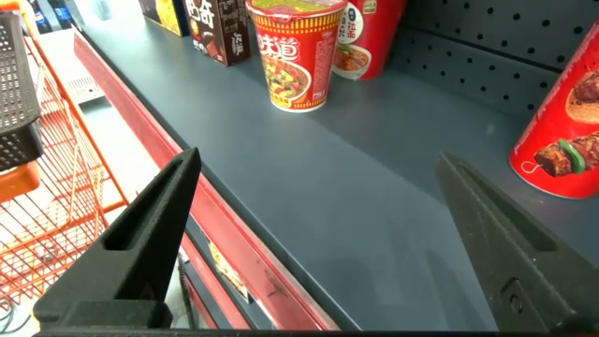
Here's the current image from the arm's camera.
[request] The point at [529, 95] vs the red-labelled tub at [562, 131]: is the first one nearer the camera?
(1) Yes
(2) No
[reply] (2) No
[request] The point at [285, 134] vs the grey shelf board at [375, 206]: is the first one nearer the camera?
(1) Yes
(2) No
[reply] (2) No
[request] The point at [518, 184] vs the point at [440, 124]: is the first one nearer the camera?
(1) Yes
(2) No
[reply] (1) Yes
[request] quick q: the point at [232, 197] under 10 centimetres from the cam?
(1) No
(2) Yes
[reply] (1) No
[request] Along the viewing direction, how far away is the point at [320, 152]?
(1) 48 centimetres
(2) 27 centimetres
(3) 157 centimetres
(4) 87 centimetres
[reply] (2) 27 centimetres
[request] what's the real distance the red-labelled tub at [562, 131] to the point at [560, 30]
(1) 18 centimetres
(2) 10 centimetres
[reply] (2) 10 centimetres
